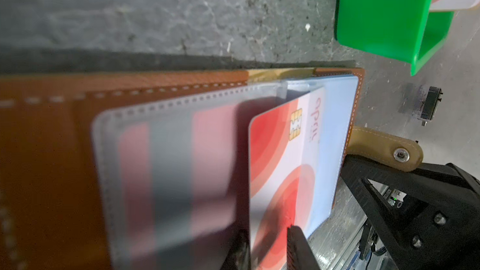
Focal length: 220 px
[request] What is the fingertip distance to the green tray @ (386, 23)?
(1) 6 cm
(2) 34 cm
(3) 19 cm
(4) 10 cm
[reply] 4
